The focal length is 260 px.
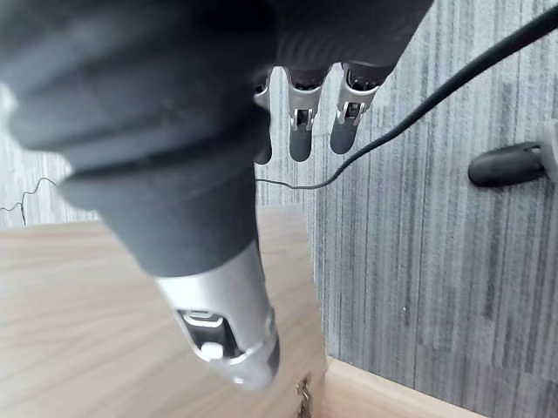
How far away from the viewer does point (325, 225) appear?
0.71m

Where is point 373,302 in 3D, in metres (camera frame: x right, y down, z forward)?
(0.254, 0.207, 0.650)

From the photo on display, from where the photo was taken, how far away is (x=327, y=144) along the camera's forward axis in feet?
2.23

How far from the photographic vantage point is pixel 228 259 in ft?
0.20

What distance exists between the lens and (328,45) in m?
0.07

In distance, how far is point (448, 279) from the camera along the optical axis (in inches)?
21.80

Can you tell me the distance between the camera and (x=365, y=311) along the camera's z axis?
26.08 inches

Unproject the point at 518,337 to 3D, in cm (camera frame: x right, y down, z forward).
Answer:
(47.3, 22.6, 49.4)

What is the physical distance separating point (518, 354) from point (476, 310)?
10.2 cm

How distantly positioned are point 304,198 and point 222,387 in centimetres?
48.3

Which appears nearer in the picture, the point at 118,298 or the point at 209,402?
the point at 118,298

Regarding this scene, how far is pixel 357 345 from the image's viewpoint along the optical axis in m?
0.68

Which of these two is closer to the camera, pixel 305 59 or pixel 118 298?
pixel 305 59

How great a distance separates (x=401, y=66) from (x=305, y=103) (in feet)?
1.85

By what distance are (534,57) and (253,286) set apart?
670 mm

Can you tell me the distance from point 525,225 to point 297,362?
1.711 feet

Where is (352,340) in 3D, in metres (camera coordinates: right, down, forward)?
(0.216, 0.317, 0.691)

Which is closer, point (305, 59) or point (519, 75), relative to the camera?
point (305, 59)

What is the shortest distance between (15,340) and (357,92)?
35.4 centimetres

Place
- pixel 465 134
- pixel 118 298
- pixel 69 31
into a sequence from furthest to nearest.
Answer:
pixel 465 134 → pixel 118 298 → pixel 69 31

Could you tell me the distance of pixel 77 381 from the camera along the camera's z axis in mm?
280

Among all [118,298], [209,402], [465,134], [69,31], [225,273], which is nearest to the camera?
[69,31]

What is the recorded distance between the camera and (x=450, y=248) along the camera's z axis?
54.7cm
